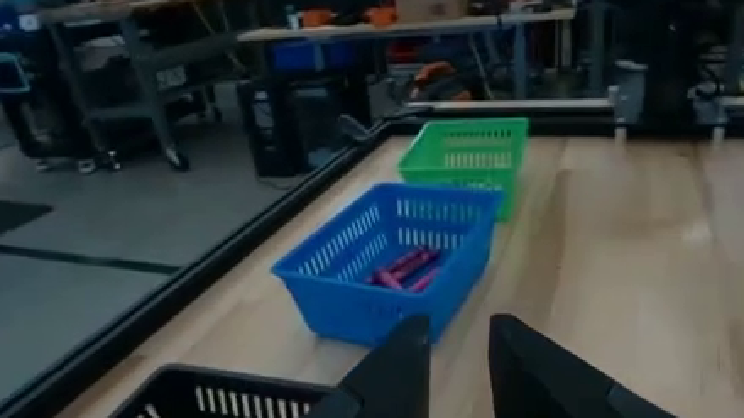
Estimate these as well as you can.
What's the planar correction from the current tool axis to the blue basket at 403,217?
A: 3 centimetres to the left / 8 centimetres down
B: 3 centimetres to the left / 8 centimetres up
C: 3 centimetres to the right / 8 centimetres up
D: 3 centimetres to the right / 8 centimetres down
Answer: A
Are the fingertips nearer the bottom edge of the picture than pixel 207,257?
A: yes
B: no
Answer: A
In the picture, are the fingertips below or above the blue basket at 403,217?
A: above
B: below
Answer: B
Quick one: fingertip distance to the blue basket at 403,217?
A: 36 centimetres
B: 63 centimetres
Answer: A
